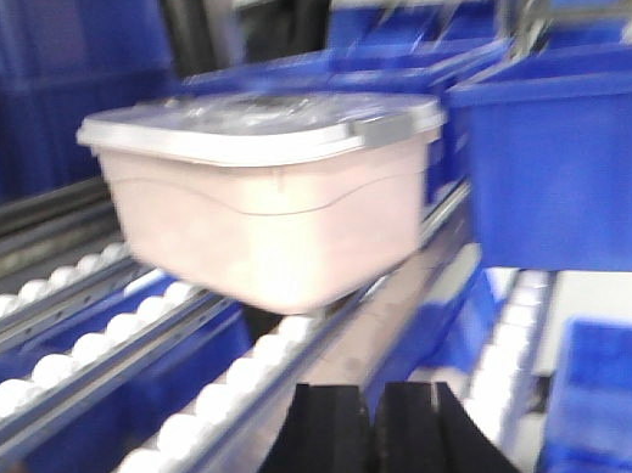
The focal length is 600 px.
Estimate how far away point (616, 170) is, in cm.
48.8
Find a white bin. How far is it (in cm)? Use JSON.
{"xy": [268, 184], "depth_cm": 42.8}
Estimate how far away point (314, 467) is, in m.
0.09
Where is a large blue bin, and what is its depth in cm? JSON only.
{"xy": [609, 147], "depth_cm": 48.3}
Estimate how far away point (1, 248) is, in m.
0.66
